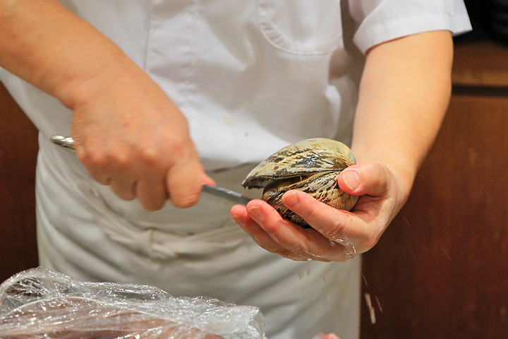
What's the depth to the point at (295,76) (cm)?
94.2 centimetres

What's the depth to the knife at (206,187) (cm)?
80.0 centimetres

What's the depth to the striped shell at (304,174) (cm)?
79.5 centimetres

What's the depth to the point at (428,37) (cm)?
95.1 centimetres

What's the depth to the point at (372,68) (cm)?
96.0 centimetres

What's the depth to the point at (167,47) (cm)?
90.7 centimetres

